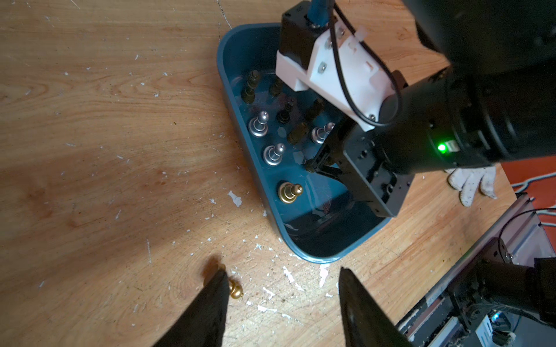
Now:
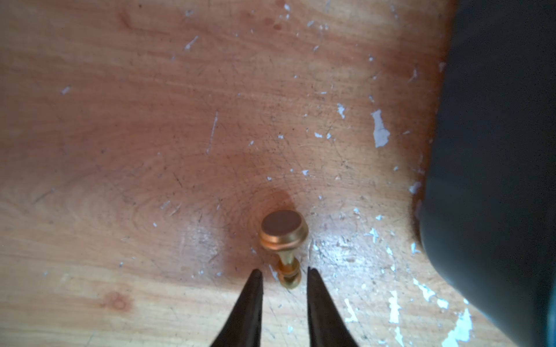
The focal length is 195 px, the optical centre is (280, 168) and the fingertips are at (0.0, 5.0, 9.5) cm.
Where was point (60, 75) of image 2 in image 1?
[36, 277]
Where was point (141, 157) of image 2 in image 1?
[109, 291]
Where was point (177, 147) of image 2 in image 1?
[130, 271]
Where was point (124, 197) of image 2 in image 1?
[106, 321]
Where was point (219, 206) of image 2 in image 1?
[169, 286]
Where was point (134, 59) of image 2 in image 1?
[85, 241]
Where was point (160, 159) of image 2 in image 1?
[122, 284]
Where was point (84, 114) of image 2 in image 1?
[60, 290]
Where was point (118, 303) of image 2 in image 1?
out of view
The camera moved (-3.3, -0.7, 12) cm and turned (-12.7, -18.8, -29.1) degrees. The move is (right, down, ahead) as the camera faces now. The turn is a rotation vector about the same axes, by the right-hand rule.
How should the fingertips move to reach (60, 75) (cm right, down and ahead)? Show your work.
Match in image 1: (36, 277)
Lens distortion: small
With the camera's turn undone = (36, 277) rotated by (12.7, 18.8, 29.1) degrees = (152, 128)
Shift in x = 152 − 60 = 92 px
Pixels from centre = 152 − 280 = -128 px
Depth = (focal length × move right − pixels from centre × move ahead) ÷ shift = (195 × (-3.3) − (-128) × 12) ÷ 92 = (-643.5 − (-1536)) ÷ 92 = 892.5 ÷ 92 = 9.7 cm
Right of the camera ≈ -11.1 cm
Down from the camera ≈ -4.4 cm
From the fingertips = (right, down, depth) − fingertips = (-11.1, -4.4, 9.7) − (0.0, 5.0, 9.5) = (-11.1, -9.4, 0.2) cm
Between the fingers? no
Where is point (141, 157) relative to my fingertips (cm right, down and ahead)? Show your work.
Match in image 1: (109, 291)
Lens distortion: small
With the camera's turn undone = (109, 291) rotated by (12.7, 18.8, 29.1) degrees = (186, 163)
Shift in x = 186 − 141 = 45 px
Pixels from centre = 186 − 280 = -94 px
Depth = (focal length × move right − pixels from centre × move ahead) ÷ shift = (195 × (-3.3) − (-94) × 12) ÷ 45 = (-643.5 − (-1128)) ÷ 45 = 484.5 ÷ 45 = 10.8 cm
Right of the camera = (x − centre x) × depth ÷ focal length = (141 − 280) × 10.8 ÷ 195 = -7.7 cm
Down from the camera = (y − centre y) × depth ÷ focal length = (157 − 168) × 10.8 ÷ 195 = -0.6 cm
From the fingertips = (right, down, depth) − fingertips = (-7.7, -0.6, 10.8) − (0.0, 5.0, 9.5) = (-7.7, -5.6, 1.3) cm
Between the fingers? no
